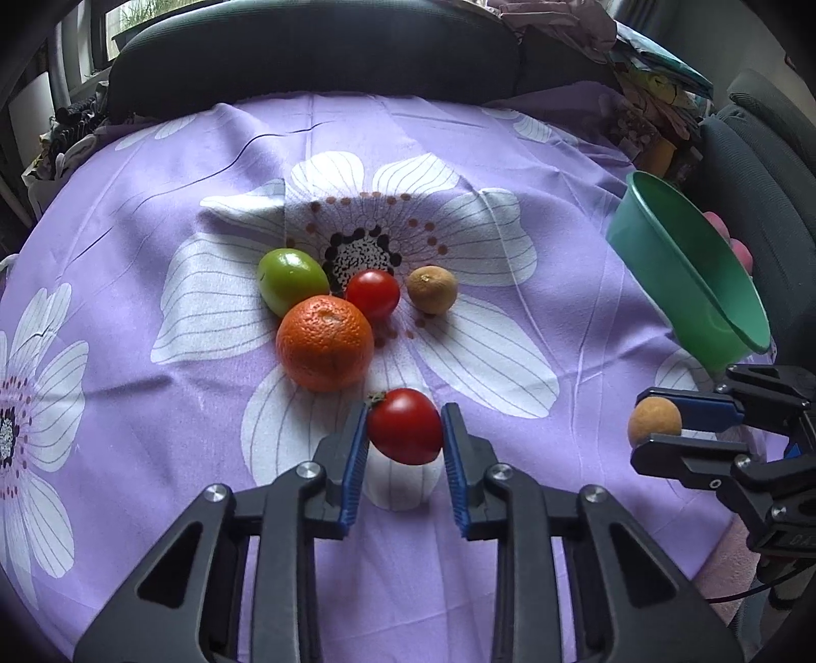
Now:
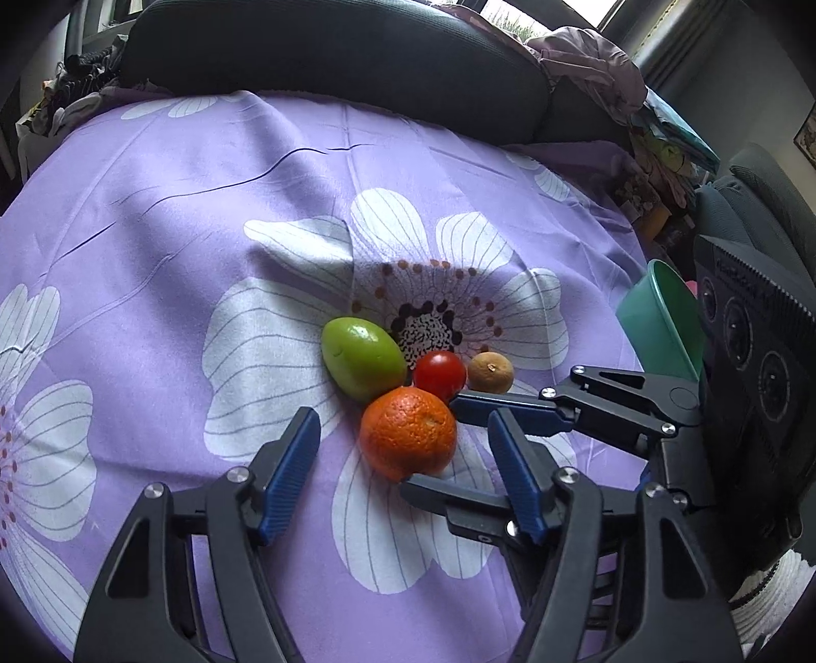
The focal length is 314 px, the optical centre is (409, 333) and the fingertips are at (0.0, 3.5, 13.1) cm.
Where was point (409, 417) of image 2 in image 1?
[307, 315]
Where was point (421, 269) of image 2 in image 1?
[349, 201]
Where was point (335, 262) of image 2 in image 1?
[269, 209]
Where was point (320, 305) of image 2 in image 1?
[259, 247]
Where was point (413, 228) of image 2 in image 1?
[352, 174]
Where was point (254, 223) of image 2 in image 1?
[211, 197]
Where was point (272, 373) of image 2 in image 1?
[206, 297]
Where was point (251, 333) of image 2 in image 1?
[192, 270]
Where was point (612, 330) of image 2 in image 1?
[592, 243]
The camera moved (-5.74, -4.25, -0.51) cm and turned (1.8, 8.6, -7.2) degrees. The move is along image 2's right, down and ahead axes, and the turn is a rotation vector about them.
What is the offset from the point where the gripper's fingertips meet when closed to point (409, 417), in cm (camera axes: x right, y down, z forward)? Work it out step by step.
Same point in image 1: (307, 315)
Lens distortion: small
Without the rotation = (307, 315) rotated by (-1.8, -8.6, 7.2) degrees = (255, 308)
Disparity in x = 255 - 409 = -154 px
Pixels from centre = 255 - 409 = -154 px
Depth = (focal length * move right - pixels from centre * move ahead) / disparity = (314 * (-5.74) - (-154) * (-0.51)) / (-154) = (-1802.36 - 78.54) / (-154) = -1880.9 / (-154) = 12.2 cm
Right of the camera = (x - centre x) * depth / focal length = (409 - 409) * 12.2 / 314 = 0.0 cm
Down from the camera = (y - centre y) * depth / focal length = (417 - 333) * 12.2 / 314 = 3.3 cm
From the fingertips = (right, down, depth) - fingertips = (0.0, 3.3, 12.2) - (0.0, 3.5, 13.1) = (0.0, -0.2, -0.9) cm
Between the fingers? yes
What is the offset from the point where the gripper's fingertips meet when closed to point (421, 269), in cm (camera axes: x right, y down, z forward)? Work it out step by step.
Same point in image 1: (349, 201)
Lens distortion: small
Without the rotation = (349, 201) rotated by (-1.8, -8.6, 7.2) degrees = (317, 198)
Disparity in x = 317 - 421 = -104 px
Pixels from centre = 317 - 409 = -92 px
Depth = (focal length * move right - pixels from centre * move ahead) / disparity = (314 * (-5.74) - (-92) * (-0.51)) / (-104) = (-1802.36 - 46.92) / (-104) = -1849.28 / (-104) = 17.8 cm
Right of the camera = (x - centre x) * depth / focal length = (421 - 409) * 17.8 / 314 = 0.7 cm
Down from the camera = (y - centre y) * depth / focal length = (269 - 333) * 17.8 / 314 = -3.6 cm
From the fingertips = (right, down, depth) - fingertips = (0.7, -3.6, 17.8) - (0.0, 3.5, 13.1) = (0.7, -7.1, 4.7) cm
Between the fingers? no
